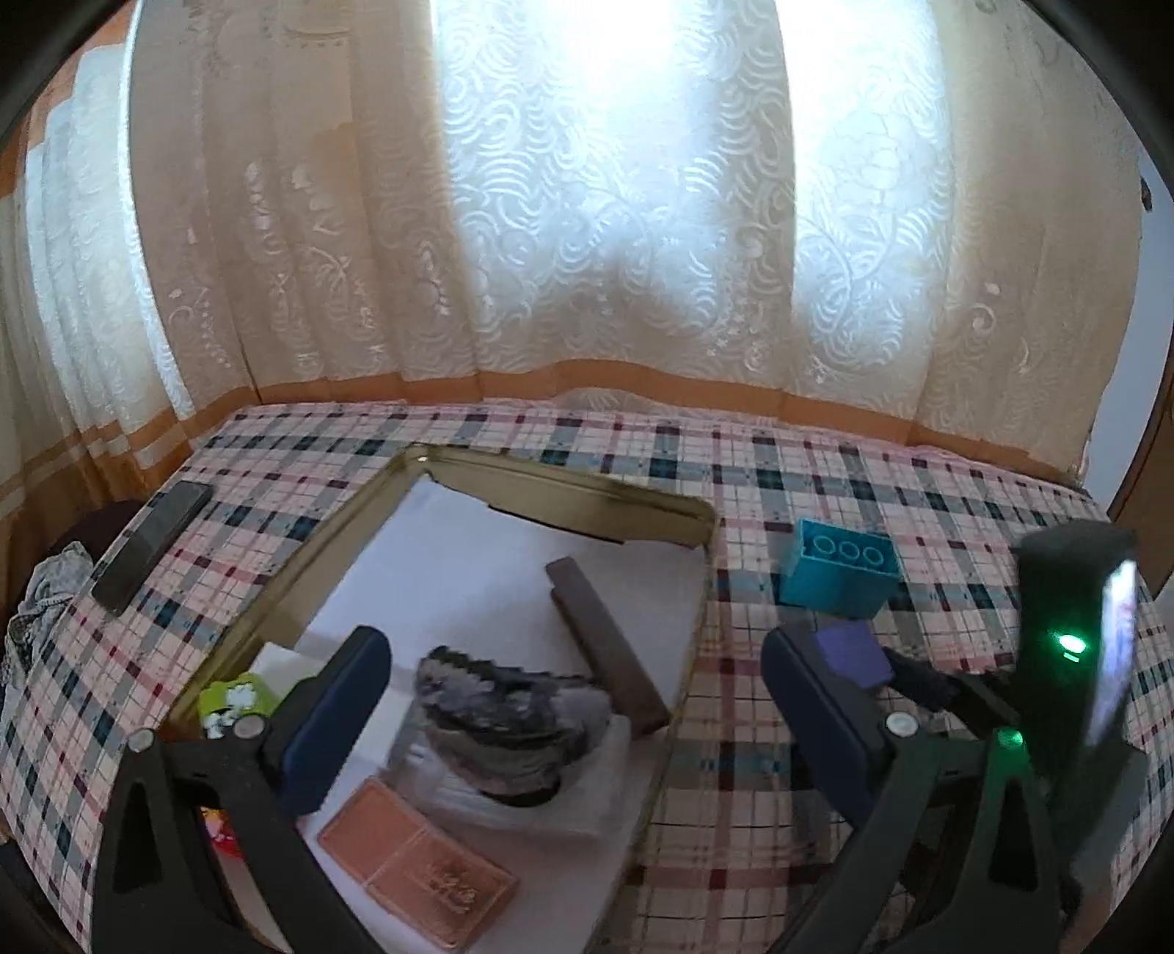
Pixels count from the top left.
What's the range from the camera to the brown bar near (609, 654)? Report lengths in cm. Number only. 18.3
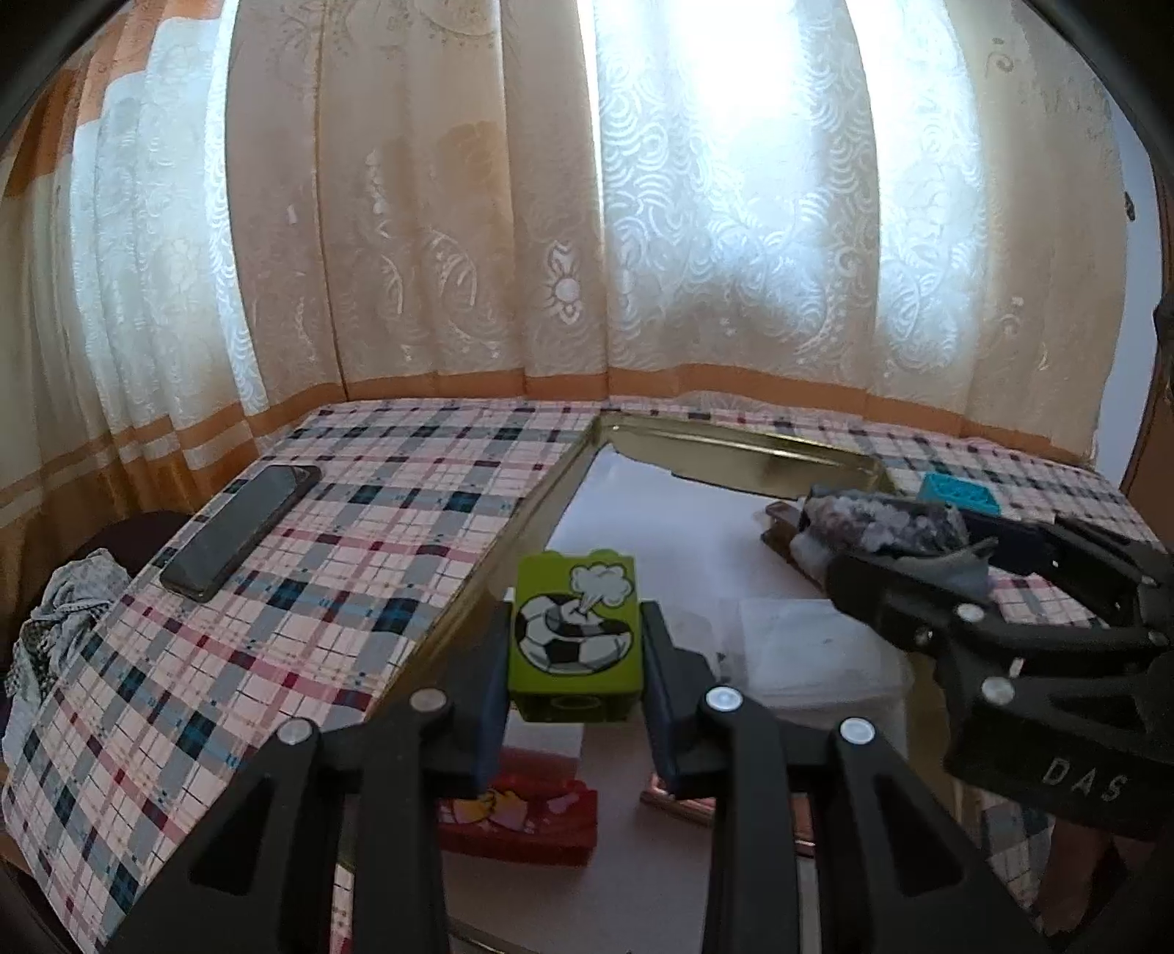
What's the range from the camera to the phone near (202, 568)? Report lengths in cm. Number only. 23.5
